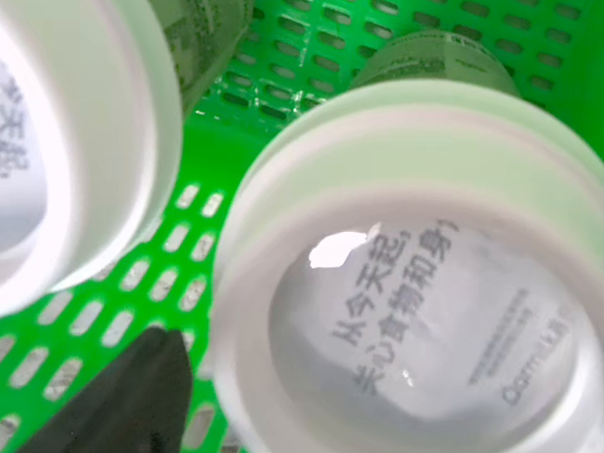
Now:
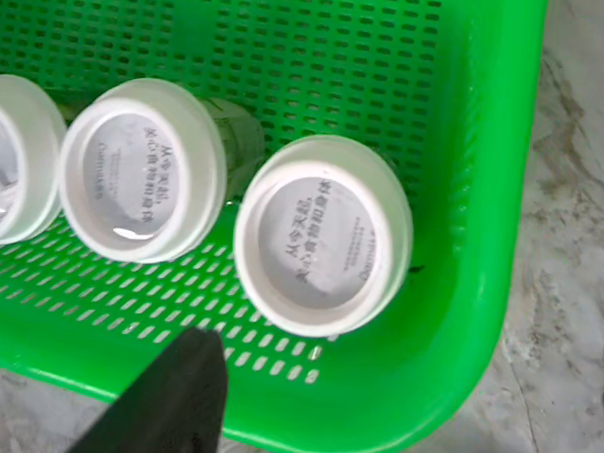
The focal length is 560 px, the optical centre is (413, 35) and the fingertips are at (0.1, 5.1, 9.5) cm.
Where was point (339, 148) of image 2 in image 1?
[483, 124]
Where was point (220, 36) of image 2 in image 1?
out of view
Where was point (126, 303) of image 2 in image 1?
out of view
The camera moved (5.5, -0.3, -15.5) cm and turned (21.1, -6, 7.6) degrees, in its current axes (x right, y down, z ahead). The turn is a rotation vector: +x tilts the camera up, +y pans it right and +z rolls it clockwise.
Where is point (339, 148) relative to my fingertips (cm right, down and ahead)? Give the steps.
Match in image 1: (483, 124)
Lens distortion: small
Without the rotation = (483, 124) rotated by (-21.1, 6, -7.6) degrees = (587, 347)
Parallax in x = 587 - 339 = 248 px
Pixels from centre = 587 - 413 = 174 px
Depth = (focal length * move right - pixels from centre * move ahead) / parallax = (560 * 5.5 - 174 * (-15.5)) / 248 = (3080 - (-2697)) / 248 = 5777 / 248 = 23.3 cm
Right of the camera ~ -3.1 cm
Down from the camera ~ 4.4 cm
From the fingertips = (right, down, depth) - fingertips = (-3.1, 4.4, 23.3) - (0.1, 5.1, 9.5) = (-3.2, -0.7, 13.8) cm
Between the fingers? no
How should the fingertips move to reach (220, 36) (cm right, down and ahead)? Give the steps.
Match in image 1: out of view, so can't triangulate
Depth ~ 31.2 cm
Right of the camera = (x - centre x) * depth / focal length = (220 - 413) * 31.2 / 560 = -10.8 cm
Down from the camera = (y - centre y) * depth / focal length = (36 - 35) * 31.2 / 560 = 0.1 cm
From the fingertips = (right, down, depth) - fingertips = (-10.8, 0.1, 31.2) - (0.1, 5.1, 9.5) = (-10.9, -5.0, 21.7) cm
Between the fingers? no
